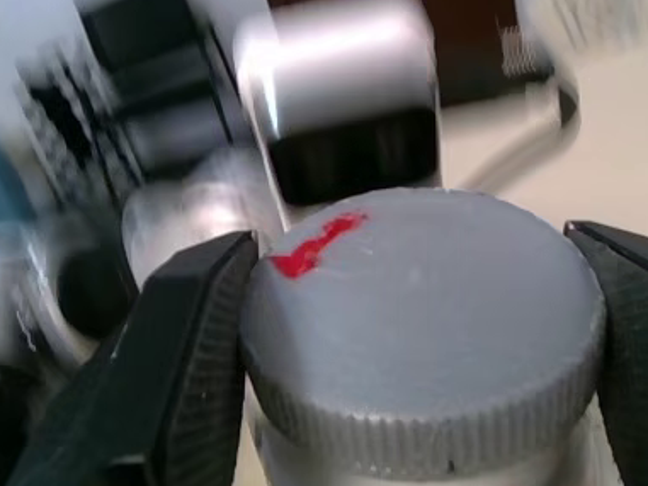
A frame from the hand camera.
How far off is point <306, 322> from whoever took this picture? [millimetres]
It's about 86 mm away.
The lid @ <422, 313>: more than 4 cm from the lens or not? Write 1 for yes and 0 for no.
1
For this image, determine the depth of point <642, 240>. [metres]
Maybe 0.090 m.
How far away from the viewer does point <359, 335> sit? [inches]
I'd estimate 3.2 in.
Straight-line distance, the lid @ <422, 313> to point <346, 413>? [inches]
approx 0.7 in
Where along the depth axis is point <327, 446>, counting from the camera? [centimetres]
About 7.9 cm.
